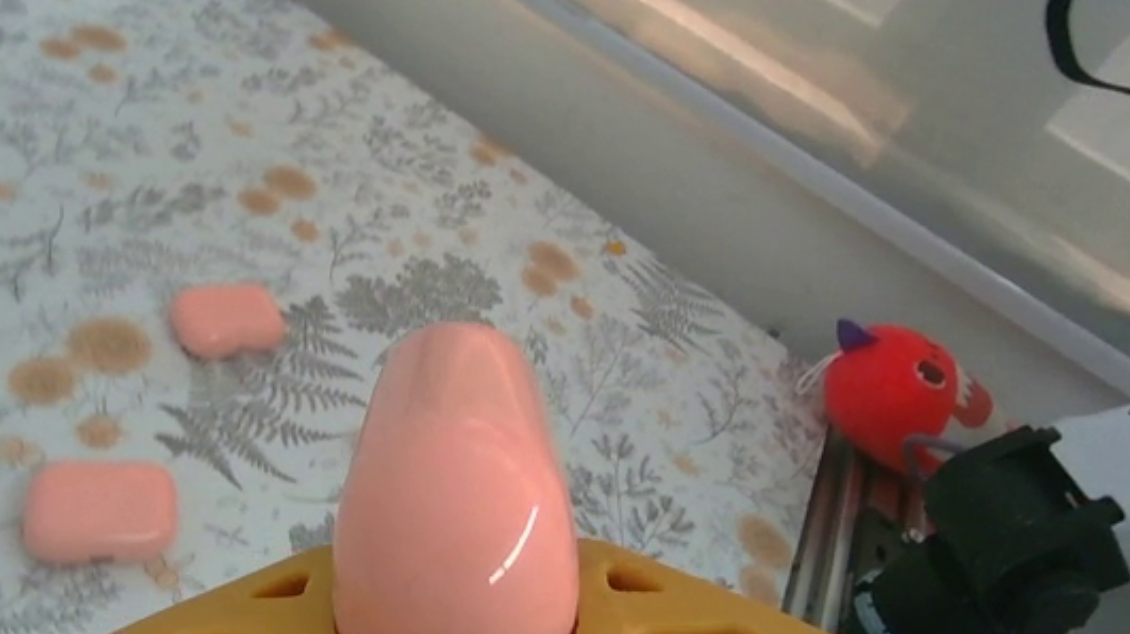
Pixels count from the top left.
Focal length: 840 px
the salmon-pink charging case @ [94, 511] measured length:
5.8 cm
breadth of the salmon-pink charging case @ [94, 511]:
4.1 cm
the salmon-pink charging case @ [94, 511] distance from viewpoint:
33.9 cm
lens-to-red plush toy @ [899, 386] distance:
60.4 cm
